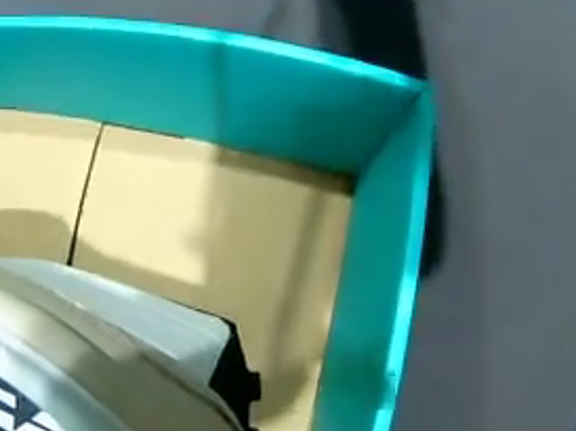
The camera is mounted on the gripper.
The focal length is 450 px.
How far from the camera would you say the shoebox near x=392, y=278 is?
Approx. 23.1 cm.
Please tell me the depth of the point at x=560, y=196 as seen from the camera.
Approx. 40.0 cm.
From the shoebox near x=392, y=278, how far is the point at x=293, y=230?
Approx. 13.3 cm.
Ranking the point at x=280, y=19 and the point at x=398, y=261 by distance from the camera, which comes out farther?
The point at x=280, y=19.
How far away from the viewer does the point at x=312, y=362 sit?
Approx. 33.3 cm.
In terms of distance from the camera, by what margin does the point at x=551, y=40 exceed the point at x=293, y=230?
Approx. 9.2 cm.
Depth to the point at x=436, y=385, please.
Approx. 34.6 cm.
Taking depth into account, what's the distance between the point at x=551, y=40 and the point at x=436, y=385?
Approx. 42.2 cm.
